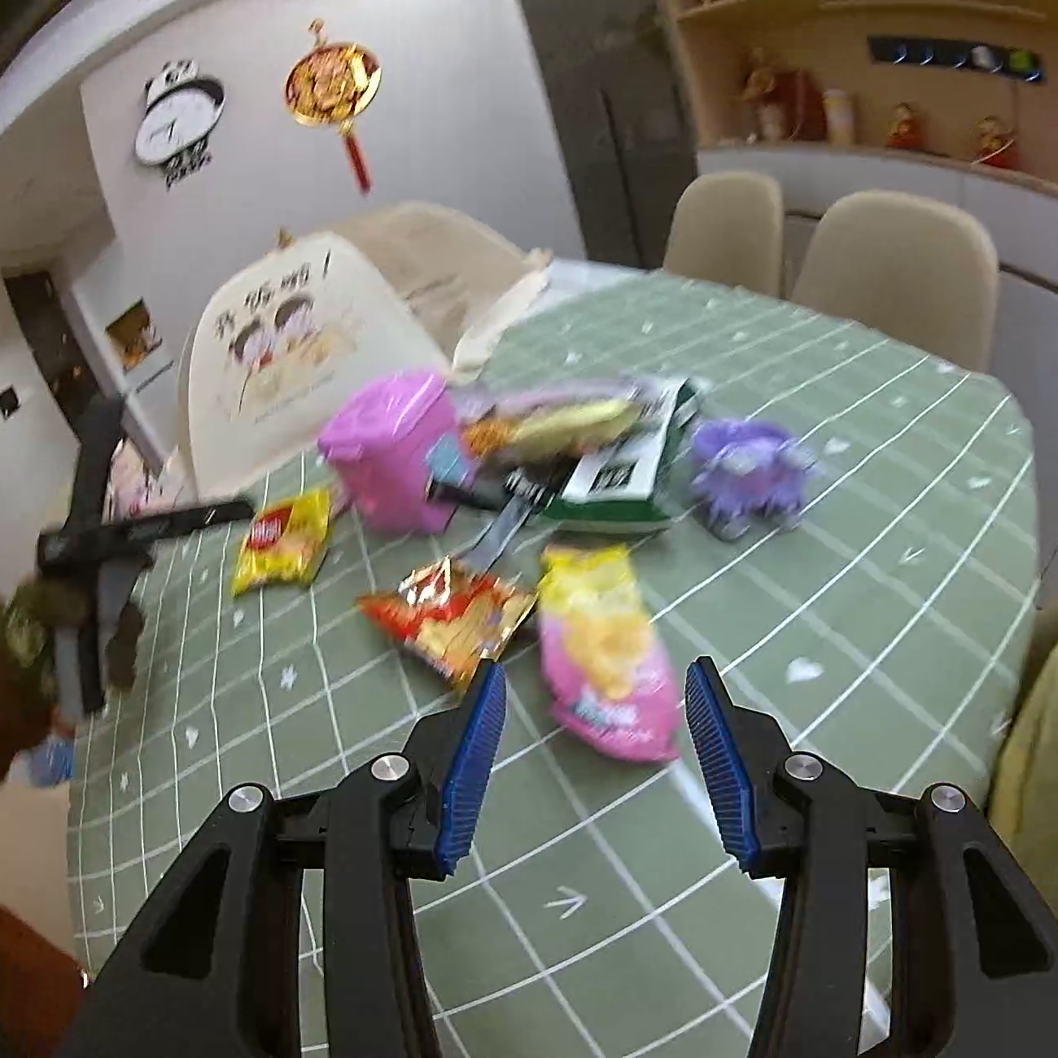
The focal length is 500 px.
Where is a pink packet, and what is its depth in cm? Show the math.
Location: (607, 668)
Edges: (542, 671), (660, 641)
Size in the image = sqrt((660 - 542)^2 + (671 - 641)^2) = 122 px
Physical size: about 5.6 cm
Distance = focal length * physical size / size in the image = 500 * 5.6 / 122 = 23.0 cm
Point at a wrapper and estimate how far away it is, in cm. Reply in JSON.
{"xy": [453, 618], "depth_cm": 25.5}
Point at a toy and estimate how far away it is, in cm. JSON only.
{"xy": [748, 477], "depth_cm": 26.4}
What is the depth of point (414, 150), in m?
1.428
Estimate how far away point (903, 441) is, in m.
0.311
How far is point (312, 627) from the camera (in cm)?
30.2
